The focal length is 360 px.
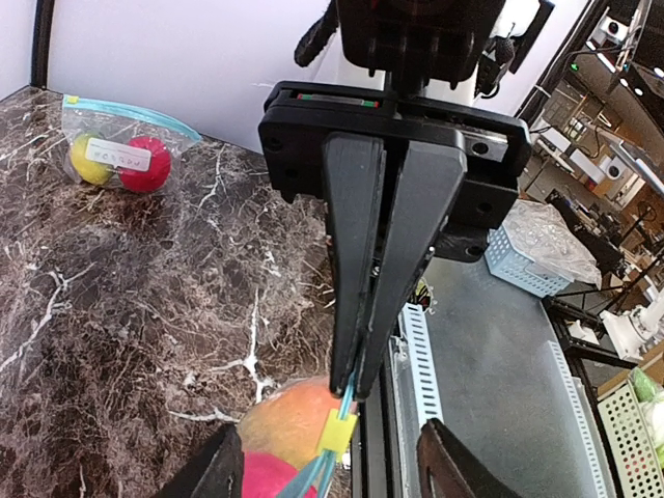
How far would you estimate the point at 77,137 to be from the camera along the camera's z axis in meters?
0.358

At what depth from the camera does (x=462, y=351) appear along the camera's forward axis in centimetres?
48.4

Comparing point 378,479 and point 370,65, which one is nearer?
point 370,65

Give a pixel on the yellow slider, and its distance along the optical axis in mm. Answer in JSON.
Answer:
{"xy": [335, 431], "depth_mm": 90}

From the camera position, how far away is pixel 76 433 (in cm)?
22.1

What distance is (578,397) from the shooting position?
1.703 ft

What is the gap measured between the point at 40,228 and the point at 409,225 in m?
0.431

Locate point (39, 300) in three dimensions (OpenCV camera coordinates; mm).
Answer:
(-288, 51, 280)

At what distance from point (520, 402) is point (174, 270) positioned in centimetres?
52.2

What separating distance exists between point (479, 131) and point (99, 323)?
1.157 feet

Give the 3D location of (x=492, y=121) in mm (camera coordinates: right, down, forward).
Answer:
(61, -47, 114)

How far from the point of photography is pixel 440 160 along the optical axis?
10.2 centimetres

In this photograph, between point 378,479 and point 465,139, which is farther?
point 378,479

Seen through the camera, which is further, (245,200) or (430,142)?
(245,200)

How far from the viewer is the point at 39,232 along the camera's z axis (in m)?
0.328

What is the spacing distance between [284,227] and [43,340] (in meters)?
0.356

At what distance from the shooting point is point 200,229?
0.447 metres

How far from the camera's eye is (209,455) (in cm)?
7.1
